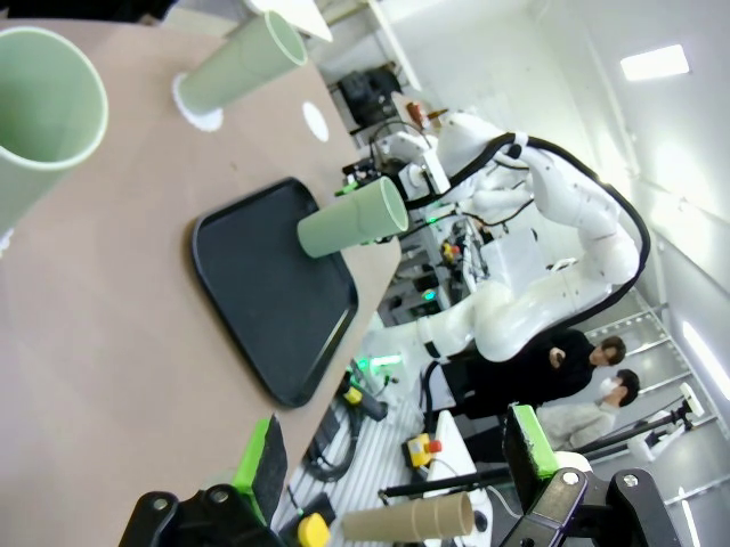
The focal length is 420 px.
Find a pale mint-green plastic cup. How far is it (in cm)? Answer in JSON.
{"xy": [371, 213], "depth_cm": 59.5}
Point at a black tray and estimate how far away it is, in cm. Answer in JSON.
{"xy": [285, 302], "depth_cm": 56.6}
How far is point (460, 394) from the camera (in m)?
2.53
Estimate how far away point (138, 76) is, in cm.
41.1
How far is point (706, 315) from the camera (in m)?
2.77
